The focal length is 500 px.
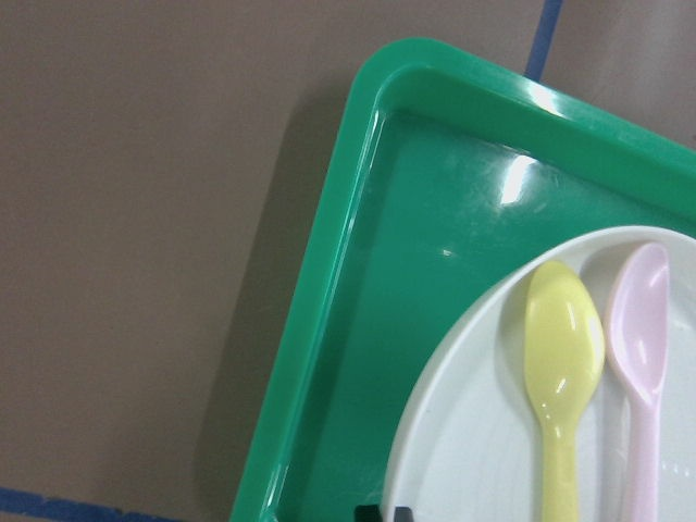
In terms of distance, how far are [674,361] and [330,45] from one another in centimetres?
20.4

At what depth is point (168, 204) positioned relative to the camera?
0.229 meters

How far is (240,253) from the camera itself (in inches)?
9.37

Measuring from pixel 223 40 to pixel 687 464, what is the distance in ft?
0.863

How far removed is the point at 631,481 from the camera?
179 millimetres

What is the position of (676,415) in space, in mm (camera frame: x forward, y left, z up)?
(189, -124, -58)

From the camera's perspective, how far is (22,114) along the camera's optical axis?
21.3 cm

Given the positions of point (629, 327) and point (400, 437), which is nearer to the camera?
point (400, 437)

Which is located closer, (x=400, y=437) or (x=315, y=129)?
(x=400, y=437)

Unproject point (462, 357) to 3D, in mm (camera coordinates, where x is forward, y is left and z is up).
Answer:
(162, -37, -30)

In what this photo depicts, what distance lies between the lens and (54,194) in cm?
21.7

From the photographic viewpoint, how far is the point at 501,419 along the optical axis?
168 mm

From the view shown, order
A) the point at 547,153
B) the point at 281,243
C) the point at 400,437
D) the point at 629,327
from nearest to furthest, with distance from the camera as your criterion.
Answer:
the point at 400,437
the point at 629,327
the point at 281,243
the point at 547,153

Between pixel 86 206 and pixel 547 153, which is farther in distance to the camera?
pixel 547 153

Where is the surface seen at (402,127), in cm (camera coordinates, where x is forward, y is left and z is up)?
(25.5, -2.8, 6.9)

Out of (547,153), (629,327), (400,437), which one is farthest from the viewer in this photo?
(547,153)

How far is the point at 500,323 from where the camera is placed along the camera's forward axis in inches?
6.58

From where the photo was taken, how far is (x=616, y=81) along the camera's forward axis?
0.963ft

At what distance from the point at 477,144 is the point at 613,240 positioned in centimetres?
11.1

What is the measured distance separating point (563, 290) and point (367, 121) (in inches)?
4.30

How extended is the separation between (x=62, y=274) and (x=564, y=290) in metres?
0.202

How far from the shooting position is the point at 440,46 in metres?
0.225

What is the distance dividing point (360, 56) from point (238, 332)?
0.148 meters
